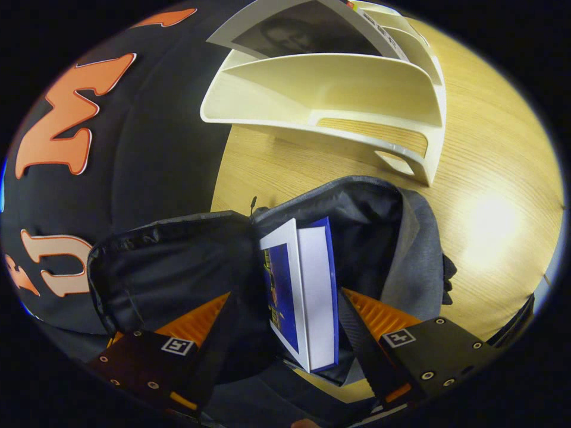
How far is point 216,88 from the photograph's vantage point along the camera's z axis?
172mm

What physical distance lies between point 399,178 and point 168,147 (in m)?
0.558

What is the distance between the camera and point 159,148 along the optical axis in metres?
0.421

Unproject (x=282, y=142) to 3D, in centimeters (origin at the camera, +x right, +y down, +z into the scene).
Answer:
(-0.5, -16.7, 37.2)

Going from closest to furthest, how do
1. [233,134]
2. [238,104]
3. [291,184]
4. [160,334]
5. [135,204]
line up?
[160,334]
[238,104]
[291,184]
[135,204]
[233,134]

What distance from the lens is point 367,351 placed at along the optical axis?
65 mm

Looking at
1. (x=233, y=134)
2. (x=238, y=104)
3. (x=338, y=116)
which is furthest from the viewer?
(x=233, y=134)

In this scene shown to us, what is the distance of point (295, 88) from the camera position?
8.67 inches

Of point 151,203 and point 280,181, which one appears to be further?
point 151,203

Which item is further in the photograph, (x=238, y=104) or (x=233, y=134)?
(x=233, y=134)

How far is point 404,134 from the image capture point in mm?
196

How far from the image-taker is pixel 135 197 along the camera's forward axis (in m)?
0.427

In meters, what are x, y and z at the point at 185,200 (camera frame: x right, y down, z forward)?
(-0.326, -0.052, 0.566)

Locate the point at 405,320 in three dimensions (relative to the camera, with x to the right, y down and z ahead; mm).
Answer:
(74, 71, 80)

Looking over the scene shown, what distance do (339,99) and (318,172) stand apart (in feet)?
0.468

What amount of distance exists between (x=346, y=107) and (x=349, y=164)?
0.343 ft

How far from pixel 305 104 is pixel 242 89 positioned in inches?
4.49

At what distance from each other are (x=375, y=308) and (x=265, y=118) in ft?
0.897

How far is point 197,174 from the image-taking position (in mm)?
556

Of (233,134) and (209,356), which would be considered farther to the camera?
(233,134)

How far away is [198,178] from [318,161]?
1.392 ft

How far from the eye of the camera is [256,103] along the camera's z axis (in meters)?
0.216

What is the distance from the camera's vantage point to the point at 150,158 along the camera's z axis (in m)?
0.414
